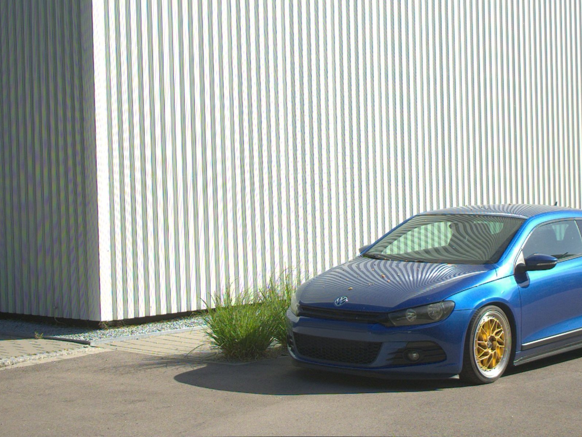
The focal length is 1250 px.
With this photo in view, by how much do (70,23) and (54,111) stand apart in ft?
3.17

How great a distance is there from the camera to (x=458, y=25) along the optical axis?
1734cm

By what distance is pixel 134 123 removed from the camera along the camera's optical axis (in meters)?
13.3

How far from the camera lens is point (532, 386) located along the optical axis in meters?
9.94

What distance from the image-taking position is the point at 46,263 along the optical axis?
13.8m

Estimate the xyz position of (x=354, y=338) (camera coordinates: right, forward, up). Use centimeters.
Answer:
(49, 968, -93)

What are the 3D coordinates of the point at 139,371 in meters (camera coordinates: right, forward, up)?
(-1.33, 10.94, -1.33)

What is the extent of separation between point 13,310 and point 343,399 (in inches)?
241

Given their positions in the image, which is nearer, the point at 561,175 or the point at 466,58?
the point at 466,58

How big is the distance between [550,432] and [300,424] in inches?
64.5

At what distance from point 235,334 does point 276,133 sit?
14.0ft

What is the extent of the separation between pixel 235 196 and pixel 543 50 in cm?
679

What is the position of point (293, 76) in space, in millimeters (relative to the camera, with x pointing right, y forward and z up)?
(29, 15000, 1701)

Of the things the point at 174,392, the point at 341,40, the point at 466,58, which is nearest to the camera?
the point at 174,392

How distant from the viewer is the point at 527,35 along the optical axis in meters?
18.6

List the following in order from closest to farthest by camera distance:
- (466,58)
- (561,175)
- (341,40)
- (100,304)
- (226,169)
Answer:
(100,304) < (226,169) < (341,40) < (466,58) < (561,175)

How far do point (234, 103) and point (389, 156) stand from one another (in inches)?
112

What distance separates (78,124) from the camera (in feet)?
43.5

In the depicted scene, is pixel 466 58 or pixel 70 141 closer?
pixel 70 141

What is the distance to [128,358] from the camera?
11544 mm

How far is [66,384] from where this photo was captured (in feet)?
33.5

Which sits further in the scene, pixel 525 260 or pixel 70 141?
pixel 70 141

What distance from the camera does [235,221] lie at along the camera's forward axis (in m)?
14.4
